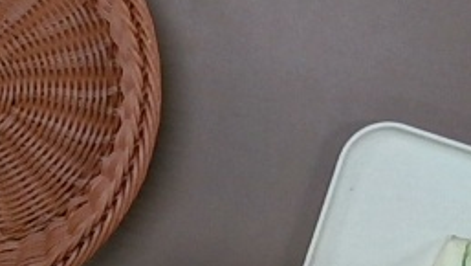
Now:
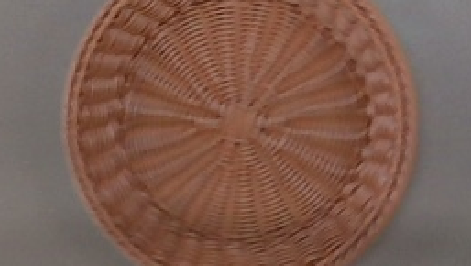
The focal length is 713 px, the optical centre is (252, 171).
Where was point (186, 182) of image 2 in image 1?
out of view
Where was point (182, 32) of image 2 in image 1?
out of view
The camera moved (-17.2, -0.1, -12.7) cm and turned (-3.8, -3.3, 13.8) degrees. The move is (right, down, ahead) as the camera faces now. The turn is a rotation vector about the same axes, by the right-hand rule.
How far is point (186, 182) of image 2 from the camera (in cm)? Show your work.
Same point in image 1: out of view, so can't triangulate
Depth ≈ 63.9 cm
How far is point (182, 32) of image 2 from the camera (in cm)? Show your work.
Same point in image 1: out of view, so can't triangulate
Depth ≈ 61.9 cm
